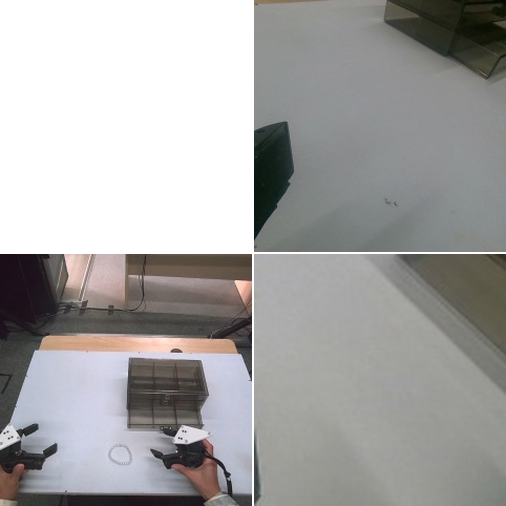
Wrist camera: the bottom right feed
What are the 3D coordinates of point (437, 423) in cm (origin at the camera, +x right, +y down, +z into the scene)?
(1.6, 1.2, 13.6)

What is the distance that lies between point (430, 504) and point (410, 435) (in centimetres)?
2.1

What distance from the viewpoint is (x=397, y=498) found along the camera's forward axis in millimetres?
121

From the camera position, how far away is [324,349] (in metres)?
0.153

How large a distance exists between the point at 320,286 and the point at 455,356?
54 millimetres

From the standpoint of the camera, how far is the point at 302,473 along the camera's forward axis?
0.125 meters

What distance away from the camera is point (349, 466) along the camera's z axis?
12.7 centimetres

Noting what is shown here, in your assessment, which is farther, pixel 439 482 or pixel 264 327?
pixel 264 327

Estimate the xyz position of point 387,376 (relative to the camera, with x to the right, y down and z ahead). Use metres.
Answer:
(0.002, -0.001, 0.146)

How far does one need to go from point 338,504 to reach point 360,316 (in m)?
0.068

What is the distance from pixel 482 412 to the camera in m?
0.138

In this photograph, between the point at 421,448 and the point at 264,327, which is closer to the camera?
the point at 421,448

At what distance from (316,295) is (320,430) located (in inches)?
2.18

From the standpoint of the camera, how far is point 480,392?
14.3cm

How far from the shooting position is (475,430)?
134mm

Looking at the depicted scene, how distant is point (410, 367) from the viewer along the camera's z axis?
149 millimetres

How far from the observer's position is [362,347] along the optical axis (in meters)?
0.154

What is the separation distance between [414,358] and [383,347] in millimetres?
11

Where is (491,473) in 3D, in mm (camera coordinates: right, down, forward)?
(29, 25, 126)

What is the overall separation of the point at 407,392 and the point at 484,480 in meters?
0.034
